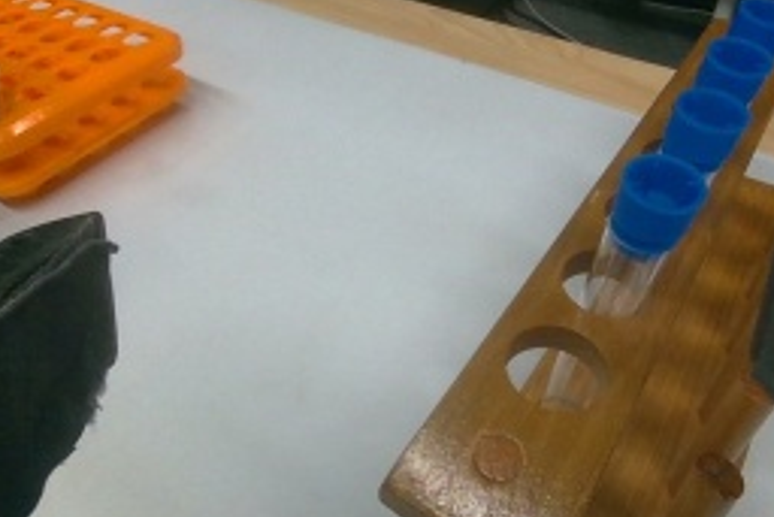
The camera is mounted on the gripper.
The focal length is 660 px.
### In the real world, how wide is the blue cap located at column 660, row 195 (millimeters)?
14 millimeters.

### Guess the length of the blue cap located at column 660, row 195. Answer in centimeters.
2.0 centimeters.

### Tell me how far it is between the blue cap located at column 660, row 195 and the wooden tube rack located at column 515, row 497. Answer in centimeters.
6.6 centimeters.

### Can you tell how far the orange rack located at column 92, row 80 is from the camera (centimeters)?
32.8 centimeters.

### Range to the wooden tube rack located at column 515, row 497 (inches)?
4.9 inches.

